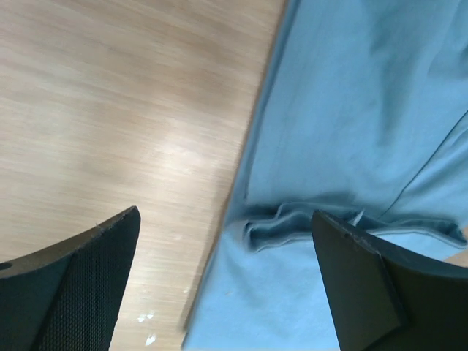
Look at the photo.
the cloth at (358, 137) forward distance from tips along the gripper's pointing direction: 89 millimeters
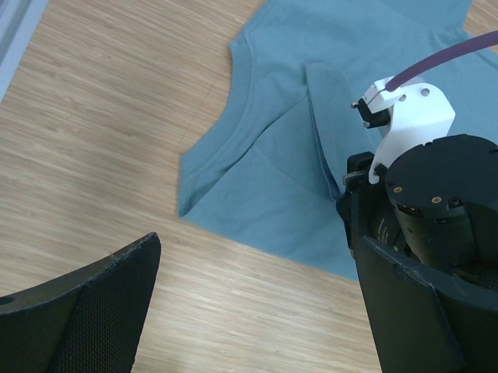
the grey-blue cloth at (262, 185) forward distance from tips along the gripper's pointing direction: 172 millimeters
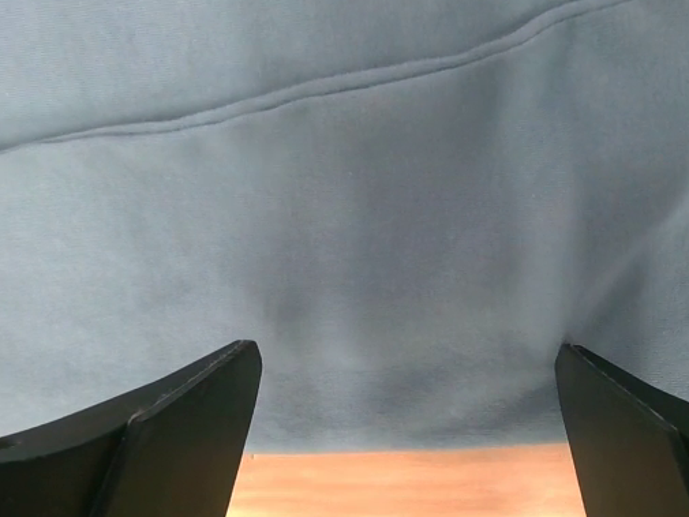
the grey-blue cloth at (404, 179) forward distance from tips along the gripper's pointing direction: 35 millimeters
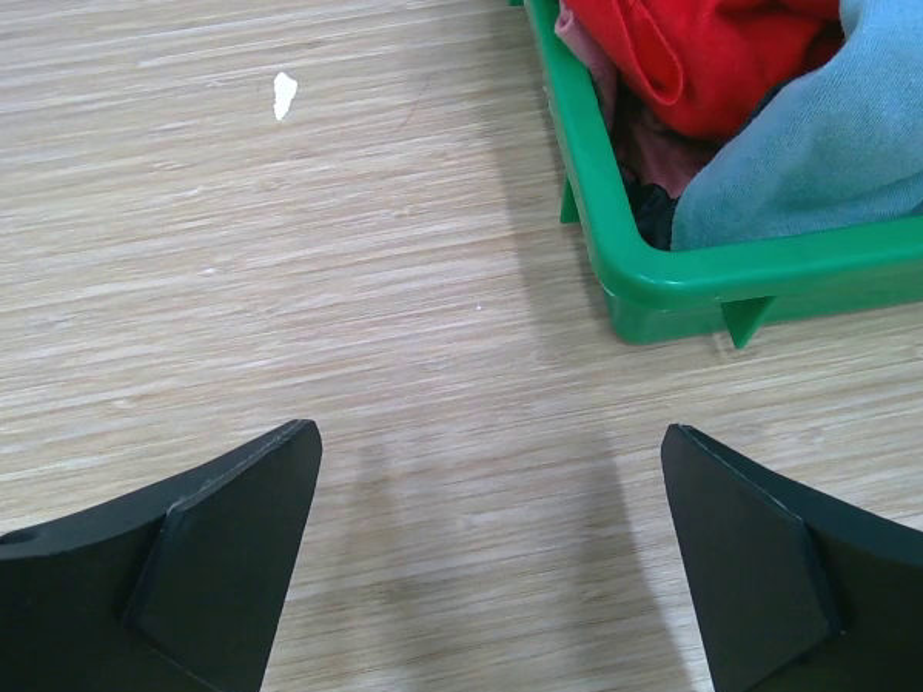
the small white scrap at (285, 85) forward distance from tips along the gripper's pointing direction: 193 millimeters
